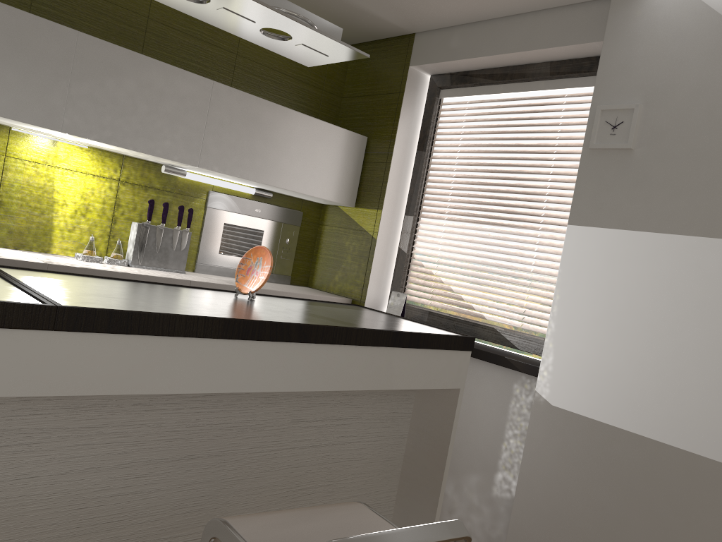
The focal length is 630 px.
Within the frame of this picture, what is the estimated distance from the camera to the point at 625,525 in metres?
2.35

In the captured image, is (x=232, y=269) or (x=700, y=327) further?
(x=232, y=269)

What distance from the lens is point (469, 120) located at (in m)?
3.51

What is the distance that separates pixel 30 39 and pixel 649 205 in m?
2.54

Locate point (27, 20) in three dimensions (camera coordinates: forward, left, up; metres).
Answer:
(2.50, 1.33, 1.00)

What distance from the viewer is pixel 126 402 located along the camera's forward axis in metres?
1.66

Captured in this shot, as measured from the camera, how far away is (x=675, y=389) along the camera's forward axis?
2275mm

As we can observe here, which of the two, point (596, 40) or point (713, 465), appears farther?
point (596, 40)

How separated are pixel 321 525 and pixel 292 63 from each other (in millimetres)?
2982

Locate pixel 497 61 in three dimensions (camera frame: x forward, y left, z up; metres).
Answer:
(3.28, -0.71, 1.10)

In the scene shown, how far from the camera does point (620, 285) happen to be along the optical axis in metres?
2.47

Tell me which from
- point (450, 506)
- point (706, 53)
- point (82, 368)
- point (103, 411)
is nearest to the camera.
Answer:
point (82, 368)

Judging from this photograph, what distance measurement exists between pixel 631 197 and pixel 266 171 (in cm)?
182

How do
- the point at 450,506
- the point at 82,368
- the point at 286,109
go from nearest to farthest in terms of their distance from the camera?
1. the point at 82,368
2. the point at 450,506
3. the point at 286,109

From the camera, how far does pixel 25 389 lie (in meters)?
1.30

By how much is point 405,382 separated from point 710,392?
3.54ft

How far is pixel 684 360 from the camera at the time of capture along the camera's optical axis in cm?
226

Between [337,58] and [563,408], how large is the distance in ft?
5.39

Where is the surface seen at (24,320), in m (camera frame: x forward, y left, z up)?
(1.27, 0.69, -0.10)

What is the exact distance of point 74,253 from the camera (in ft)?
10.1

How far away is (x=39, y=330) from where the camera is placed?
4.27 feet

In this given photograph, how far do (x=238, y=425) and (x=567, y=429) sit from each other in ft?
4.55

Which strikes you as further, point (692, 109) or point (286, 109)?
point (286, 109)
